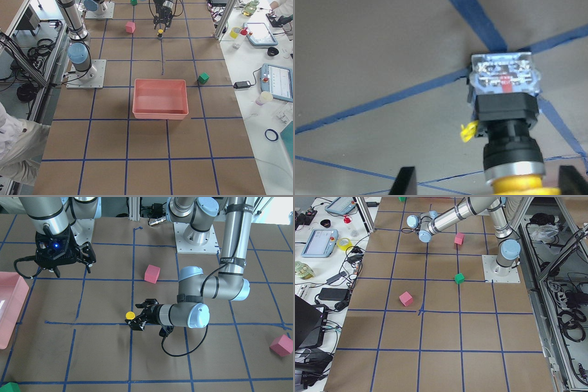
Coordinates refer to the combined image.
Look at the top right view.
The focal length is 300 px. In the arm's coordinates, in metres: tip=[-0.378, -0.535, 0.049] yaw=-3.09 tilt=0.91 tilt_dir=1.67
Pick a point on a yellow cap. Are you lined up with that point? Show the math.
Yellow cap: at (518, 194)
Going straight down, the gripper lands at: (477, 80)
Error right in the image ≈ 0.011 m
Error up in the image ≈ 0.030 m (measured parallel to the ground, though from here the point appears below the landing spot)
Image right, in the arm's axes = (cos(yaw), sin(yaw)) = (cos(-3.09), sin(-3.09)) = (-0.999, -0.052)
Image up, in the arm's axes = (-sin(yaw), cos(yaw)) = (0.052, -0.999)
Move = error right * image right + error up * image up = 0.011 * (-0.999, -0.052) + 0.030 * (0.052, -0.999) = (-0.009, -0.031) m
New position = tip + move = (-0.378, -0.535) + (-0.009, -0.031) = (-0.387, -0.566) m
Distance to move = sqrt((-0.009)^2 + (-0.031)^2) = 0.032 m
Lined up (within 0.02 m)? 0.032 >= 0.02, so no
